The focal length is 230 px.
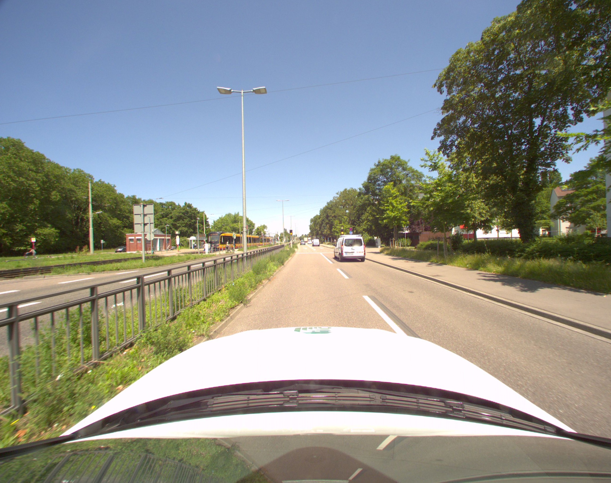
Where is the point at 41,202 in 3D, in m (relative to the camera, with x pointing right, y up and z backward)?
(-53.68, 7.41, -45.77)

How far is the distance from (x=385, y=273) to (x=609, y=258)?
8232 millimetres

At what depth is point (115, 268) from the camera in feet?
45.6

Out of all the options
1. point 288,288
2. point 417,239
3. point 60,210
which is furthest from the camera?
point 60,210

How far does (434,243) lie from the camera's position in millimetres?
21455

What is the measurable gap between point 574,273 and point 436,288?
139 inches

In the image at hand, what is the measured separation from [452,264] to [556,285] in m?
4.90

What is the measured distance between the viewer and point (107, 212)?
219 ft

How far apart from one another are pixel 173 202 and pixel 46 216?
102ft

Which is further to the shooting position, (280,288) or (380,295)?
(280,288)

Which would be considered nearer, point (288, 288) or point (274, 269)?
point (288, 288)

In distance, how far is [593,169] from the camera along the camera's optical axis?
5085mm

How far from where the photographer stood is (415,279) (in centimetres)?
854

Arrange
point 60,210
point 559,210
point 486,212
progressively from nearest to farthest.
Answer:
point 486,212
point 60,210
point 559,210

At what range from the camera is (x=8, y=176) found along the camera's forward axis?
3898 centimetres

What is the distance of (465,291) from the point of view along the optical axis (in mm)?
6483

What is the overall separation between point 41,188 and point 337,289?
221 feet

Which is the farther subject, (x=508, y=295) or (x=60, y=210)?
(x=60, y=210)

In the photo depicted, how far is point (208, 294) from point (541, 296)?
782 centimetres

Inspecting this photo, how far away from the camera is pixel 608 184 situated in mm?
5839

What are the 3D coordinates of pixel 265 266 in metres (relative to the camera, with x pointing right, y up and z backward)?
(-1.71, -1.01, -8.77)

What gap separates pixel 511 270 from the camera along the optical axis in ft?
25.8

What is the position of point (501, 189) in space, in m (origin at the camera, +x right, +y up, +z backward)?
(11.95, 3.12, -14.23)
